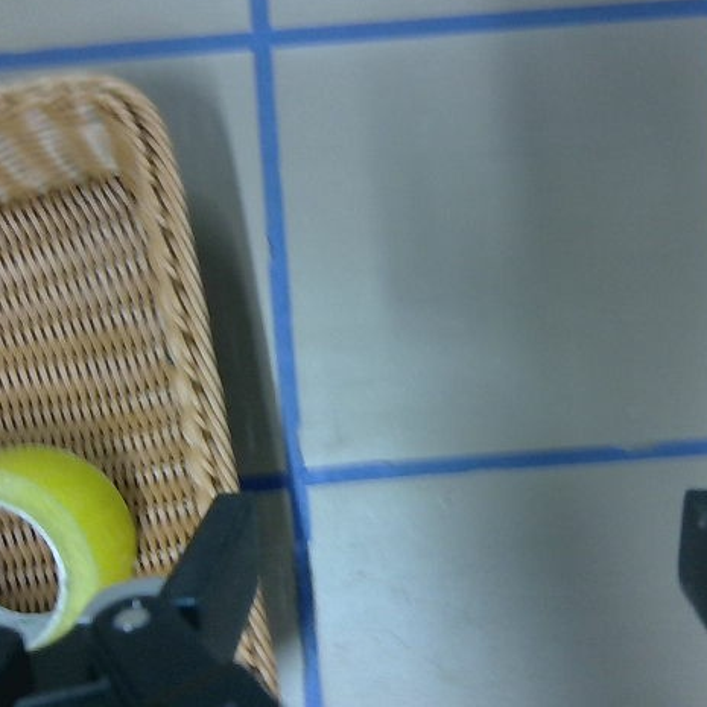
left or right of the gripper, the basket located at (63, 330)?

Left

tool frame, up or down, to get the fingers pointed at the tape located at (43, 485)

Down

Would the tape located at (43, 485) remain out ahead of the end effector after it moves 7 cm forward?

Yes

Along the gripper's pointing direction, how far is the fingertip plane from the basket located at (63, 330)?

21 cm

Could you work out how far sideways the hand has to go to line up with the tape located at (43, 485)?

19 cm to the left

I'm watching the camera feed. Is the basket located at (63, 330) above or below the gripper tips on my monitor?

Above

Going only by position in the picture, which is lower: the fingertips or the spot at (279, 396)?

The fingertips

